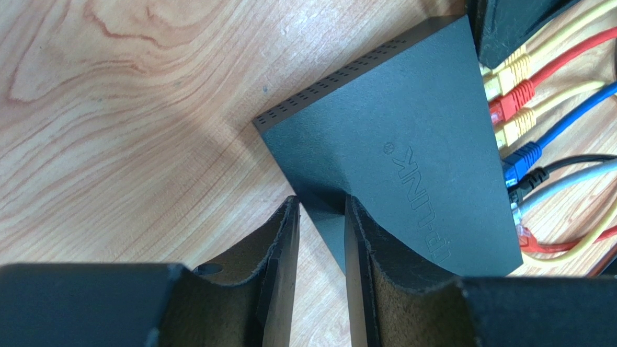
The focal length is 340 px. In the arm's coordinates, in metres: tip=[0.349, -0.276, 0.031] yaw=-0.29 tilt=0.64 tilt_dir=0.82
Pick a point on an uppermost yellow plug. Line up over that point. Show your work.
Uppermost yellow plug: pixel (509, 67)
Spot straight below the gripper: (321, 205)
Error right in the image: about 0.102 m
Error up in the image: about 0.058 m
Image right, in the arm's axes = (cos(yaw), sin(yaw)) = (cos(-0.29), sin(-0.29)) = (0.958, -0.286)
Image up, in the arm's axes = (-sin(yaw), cos(yaw)) = (0.286, 0.958)
Move = error right * image right + error up * image up = 0.102 * (0.958, -0.286) + 0.058 * (0.286, 0.958) = (0.114, 0.026) m
Goal = tip + move = (0.349, -0.276) + (0.114, 0.026) = (0.463, -0.250) m
Distance to move = sqrt(0.114^2 + 0.026^2) = 0.117 m
Lined up already (within 0.02 m)? 0.117 >= 0.02, so no
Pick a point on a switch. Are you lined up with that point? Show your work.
Switch: pixel (408, 143)
Spot straight below the gripper: (321, 205)
Error right in the image: about 0.039 m
Error up in the image: about 0.025 m
Image right, in the arm's axes = (cos(yaw), sin(yaw)) = (cos(-0.29), sin(-0.29)) = (0.958, -0.286)
Image up, in the arm's axes = (-sin(yaw), cos(yaw)) = (0.286, 0.958)
Move = error right * image right + error up * image up = 0.039 * (0.958, -0.286) + 0.025 * (0.286, 0.958) = (0.045, 0.013) m
Goal = tip + move = (0.349, -0.276) + (0.045, 0.013) = (0.394, -0.263) m
Distance to move = sqrt(0.045^2 + 0.013^2) = 0.047 m
Lined up (within 0.02 m)? 0.047 >= 0.02, so no
